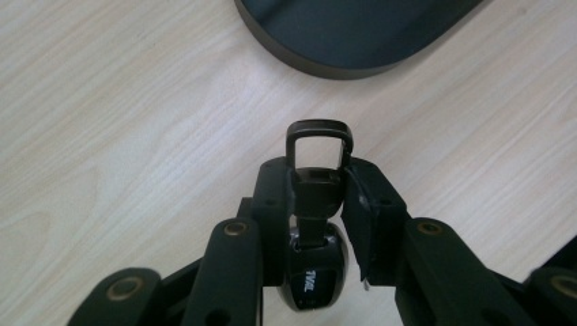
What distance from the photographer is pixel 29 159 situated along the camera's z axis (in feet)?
0.611

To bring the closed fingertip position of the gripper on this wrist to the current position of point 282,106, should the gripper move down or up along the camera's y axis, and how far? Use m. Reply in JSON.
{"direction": "up", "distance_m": 0.045}

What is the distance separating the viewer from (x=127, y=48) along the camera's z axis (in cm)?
18.7

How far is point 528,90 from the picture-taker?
0.678ft

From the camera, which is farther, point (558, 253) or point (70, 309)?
point (558, 253)

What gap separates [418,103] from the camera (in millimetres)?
202

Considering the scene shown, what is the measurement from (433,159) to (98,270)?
0.237m

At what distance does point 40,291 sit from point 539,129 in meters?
0.357

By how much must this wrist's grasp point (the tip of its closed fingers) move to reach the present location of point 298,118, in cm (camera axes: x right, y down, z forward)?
(-0.3, -3.7, 8.3)

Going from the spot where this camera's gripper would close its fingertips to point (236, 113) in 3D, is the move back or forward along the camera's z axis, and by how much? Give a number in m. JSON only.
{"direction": "forward", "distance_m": 0.081}

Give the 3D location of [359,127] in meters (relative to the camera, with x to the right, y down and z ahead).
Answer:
(0.048, -0.025, 0.200)

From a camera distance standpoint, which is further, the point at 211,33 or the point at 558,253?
the point at 558,253

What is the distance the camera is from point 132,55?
0.188 metres

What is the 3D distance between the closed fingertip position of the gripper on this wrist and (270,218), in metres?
0.042

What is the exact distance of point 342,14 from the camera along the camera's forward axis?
0.184m

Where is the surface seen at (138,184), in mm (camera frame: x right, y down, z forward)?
(-98, 14, 192)

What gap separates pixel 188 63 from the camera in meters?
0.191

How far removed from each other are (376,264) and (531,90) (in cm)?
21.1

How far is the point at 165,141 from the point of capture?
0.192 meters

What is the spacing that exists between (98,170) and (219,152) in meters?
0.078

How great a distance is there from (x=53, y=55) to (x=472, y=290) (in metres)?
0.242

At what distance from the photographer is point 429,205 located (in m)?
0.206

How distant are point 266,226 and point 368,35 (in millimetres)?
155

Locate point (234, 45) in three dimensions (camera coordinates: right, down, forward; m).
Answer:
(-0.035, -0.077, 0.192)
